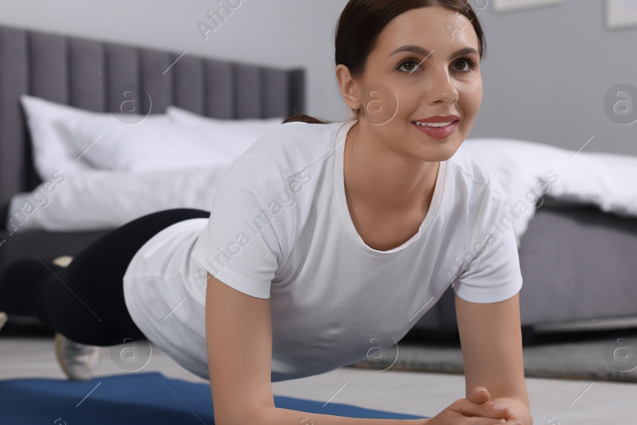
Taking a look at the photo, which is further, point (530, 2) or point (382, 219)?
point (530, 2)

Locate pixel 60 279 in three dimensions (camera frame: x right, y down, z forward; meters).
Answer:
(-0.51, 0.13, 1.82)

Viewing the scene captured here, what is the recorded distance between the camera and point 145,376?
2519 mm

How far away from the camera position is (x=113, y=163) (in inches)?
160

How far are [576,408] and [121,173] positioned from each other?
7.43 ft

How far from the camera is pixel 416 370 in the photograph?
263 cm

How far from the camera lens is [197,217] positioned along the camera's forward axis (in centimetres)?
180

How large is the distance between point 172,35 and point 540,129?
2249mm

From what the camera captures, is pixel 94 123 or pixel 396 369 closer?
pixel 396 369

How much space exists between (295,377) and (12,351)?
207cm

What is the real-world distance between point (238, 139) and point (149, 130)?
0.43 metres

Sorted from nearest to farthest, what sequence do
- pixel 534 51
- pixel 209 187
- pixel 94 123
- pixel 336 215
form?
pixel 336 215 < pixel 209 187 < pixel 94 123 < pixel 534 51

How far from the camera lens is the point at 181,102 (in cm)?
484

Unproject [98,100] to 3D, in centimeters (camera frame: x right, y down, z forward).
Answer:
(-106, -55, 451)

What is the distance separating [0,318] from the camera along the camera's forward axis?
7.28 ft

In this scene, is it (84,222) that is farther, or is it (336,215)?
(84,222)

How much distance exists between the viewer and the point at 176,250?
5.24 feet

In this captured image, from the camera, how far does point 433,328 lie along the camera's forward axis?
9.93 ft

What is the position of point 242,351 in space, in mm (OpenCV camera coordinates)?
(-101, 183, 1230)

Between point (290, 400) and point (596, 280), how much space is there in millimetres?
1598

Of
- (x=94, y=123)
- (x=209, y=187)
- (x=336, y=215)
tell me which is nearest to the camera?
(x=336, y=215)

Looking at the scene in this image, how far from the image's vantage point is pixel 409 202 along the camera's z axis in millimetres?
1326

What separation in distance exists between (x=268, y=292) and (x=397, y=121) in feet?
0.93
